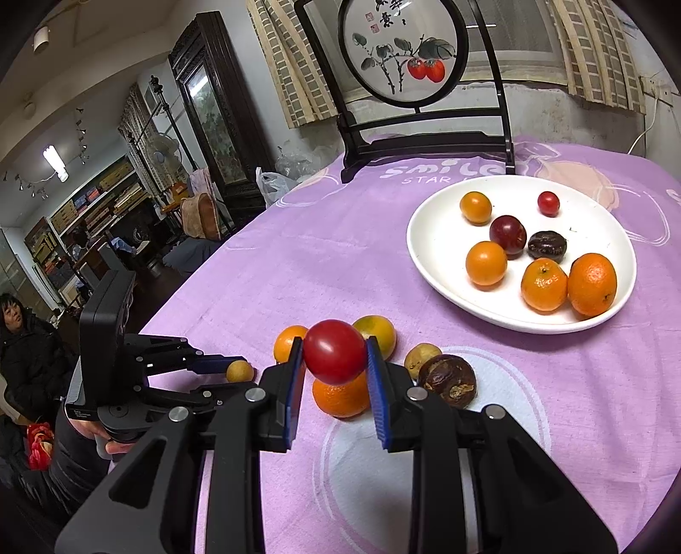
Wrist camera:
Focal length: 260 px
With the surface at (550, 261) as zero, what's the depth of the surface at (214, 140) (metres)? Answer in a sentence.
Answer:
The depth of the surface at (214, 140) minus the depth of the surface at (550, 261) comes out to 1.29 m.
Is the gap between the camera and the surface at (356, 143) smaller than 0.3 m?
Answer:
nope
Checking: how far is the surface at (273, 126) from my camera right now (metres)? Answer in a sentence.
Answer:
Looking through the camera, the surface at (273, 126) is about 1.39 m away.
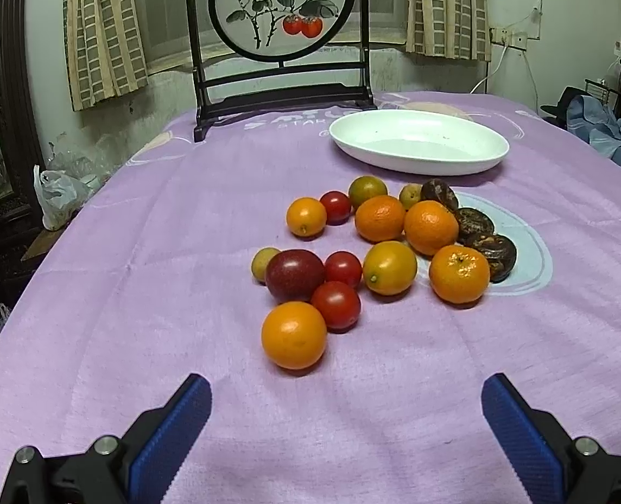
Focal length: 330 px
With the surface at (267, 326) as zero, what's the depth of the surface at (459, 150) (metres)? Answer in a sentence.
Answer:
The depth of the surface at (459, 150) minus the depth of the surface at (267, 326) comes out to 0.27 m.
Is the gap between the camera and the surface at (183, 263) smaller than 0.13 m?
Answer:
nope
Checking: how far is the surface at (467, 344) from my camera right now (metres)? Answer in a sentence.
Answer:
Looking through the camera, the surface at (467, 344) is about 0.18 m away.
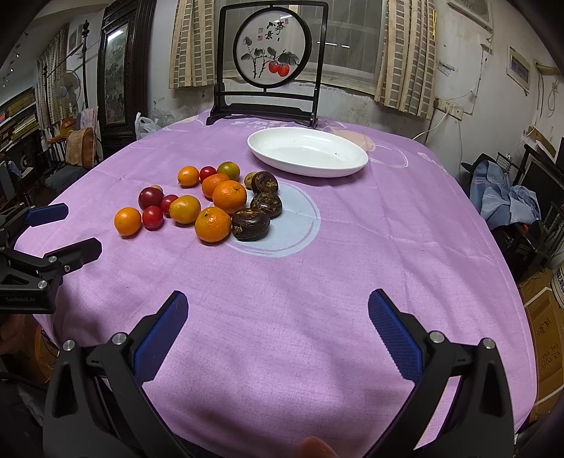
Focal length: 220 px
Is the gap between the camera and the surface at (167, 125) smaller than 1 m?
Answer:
nope
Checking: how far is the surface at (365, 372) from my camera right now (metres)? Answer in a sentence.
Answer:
Looking through the camera, the surface at (365, 372) is about 0.13 m away.
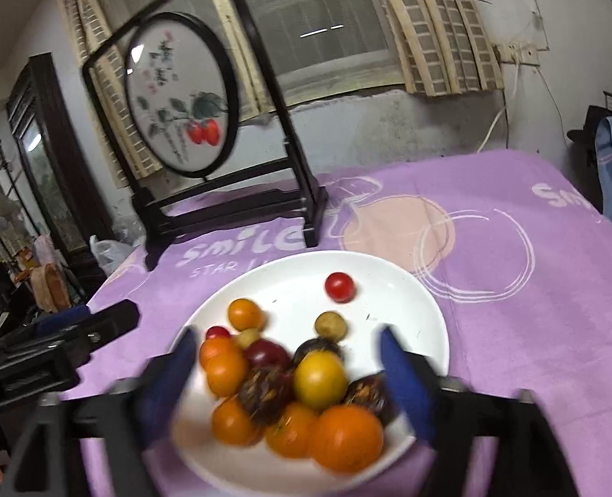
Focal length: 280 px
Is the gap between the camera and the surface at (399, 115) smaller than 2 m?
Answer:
yep
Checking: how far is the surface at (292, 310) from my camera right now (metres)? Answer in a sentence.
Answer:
Looking through the camera, the surface at (292, 310) is about 0.29 m away.
